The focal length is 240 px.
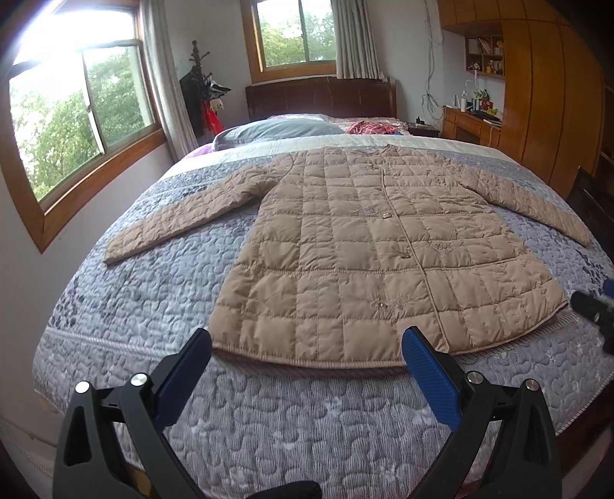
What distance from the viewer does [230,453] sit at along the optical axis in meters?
0.154

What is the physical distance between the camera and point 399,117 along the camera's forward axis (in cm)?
234.1

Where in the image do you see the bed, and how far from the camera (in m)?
(127, 307), 0.291 m

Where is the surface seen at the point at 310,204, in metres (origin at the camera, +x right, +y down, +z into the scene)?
(0.006, -0.104, 0.426)

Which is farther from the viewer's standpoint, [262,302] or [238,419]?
[262,302]

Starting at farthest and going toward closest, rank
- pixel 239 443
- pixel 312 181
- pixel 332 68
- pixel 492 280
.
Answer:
pixel 332 68, pixel 312 181, pixel 492 280, pixel 239 443

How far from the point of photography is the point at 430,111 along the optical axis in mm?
2232

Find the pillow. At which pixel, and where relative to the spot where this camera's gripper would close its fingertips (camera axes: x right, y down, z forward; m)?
[276,129], offset (-0.150, -0.695, 0.911)

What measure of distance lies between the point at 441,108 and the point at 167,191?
10.382 feet

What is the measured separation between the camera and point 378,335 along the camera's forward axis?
227 millimetres

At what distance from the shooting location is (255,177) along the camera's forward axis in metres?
0.527

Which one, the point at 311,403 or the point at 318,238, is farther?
the point at 318,238

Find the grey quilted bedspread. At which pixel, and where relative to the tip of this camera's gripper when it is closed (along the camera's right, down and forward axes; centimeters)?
(307,415), offset (0.1, 10.4, 5.1)

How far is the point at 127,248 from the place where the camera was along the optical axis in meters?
0.396

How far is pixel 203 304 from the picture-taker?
286 mm

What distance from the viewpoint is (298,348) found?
0.227 m

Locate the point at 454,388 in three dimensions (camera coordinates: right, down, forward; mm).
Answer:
(51, 44, 61)

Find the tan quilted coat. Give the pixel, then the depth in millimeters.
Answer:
(368, 261), 306 millimeters

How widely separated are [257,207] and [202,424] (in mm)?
384

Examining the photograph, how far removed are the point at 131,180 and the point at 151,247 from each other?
1.388 meters

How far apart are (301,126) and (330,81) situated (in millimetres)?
1742
